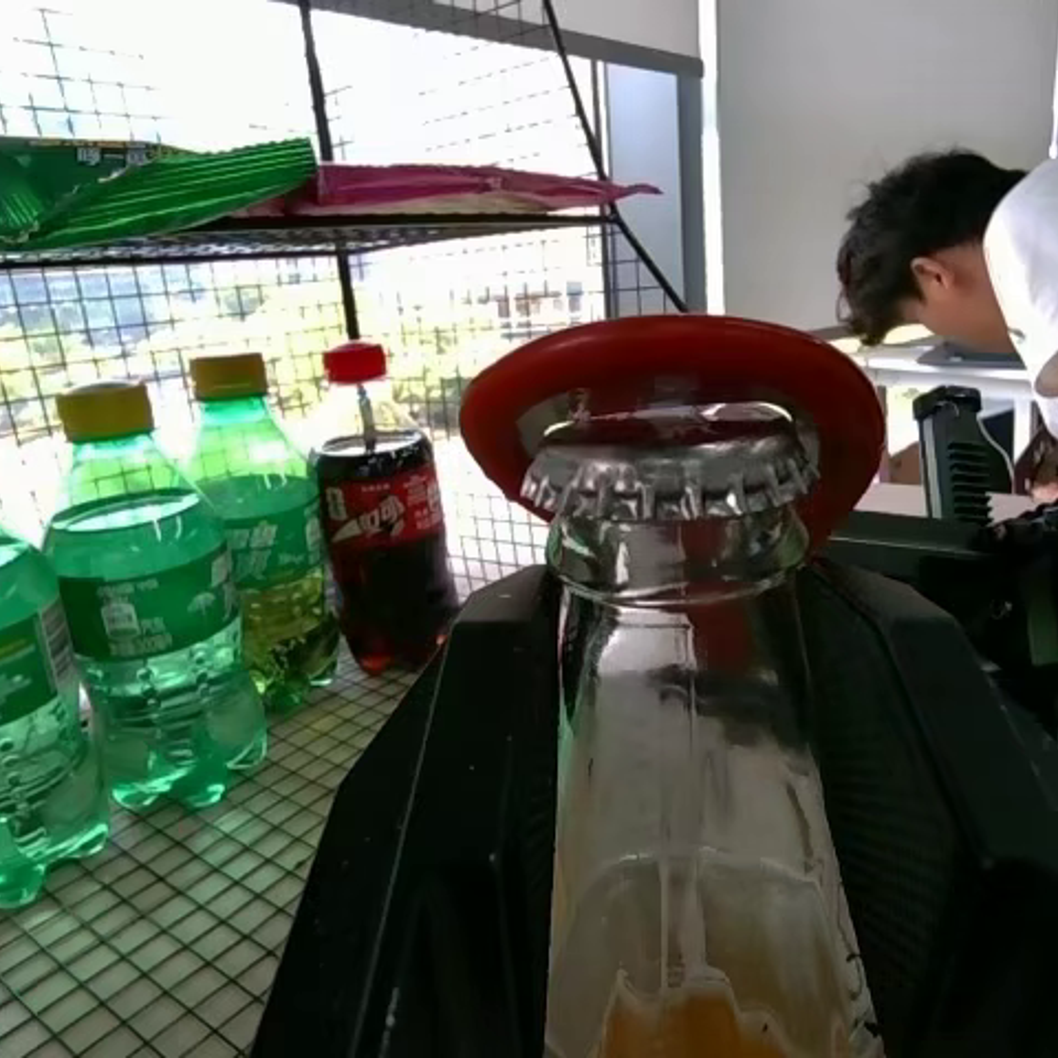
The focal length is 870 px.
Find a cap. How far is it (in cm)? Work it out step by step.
Position in the image: (104, 408)
Edge pixels: (99, 382), (110, 438)
Span in pixels = sqrt((110 - 99)^2 + (438 - 382)^2) = 57 px
True span ≈ 2.0 cm
Depth = focal length * true span / span in pixels = 870 * 2.0 / 57 = 30.5 cm
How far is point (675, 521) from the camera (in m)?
0.082
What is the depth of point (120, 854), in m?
0.313
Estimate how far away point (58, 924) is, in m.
0.280
